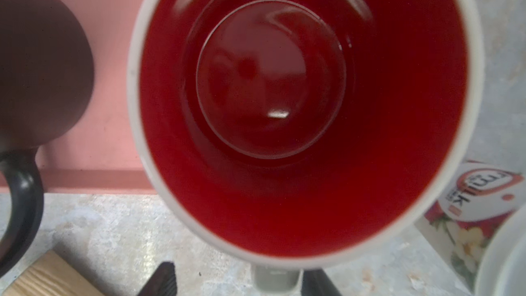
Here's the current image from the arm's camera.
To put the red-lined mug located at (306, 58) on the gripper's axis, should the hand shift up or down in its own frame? Up
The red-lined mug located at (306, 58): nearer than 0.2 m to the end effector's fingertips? Yep
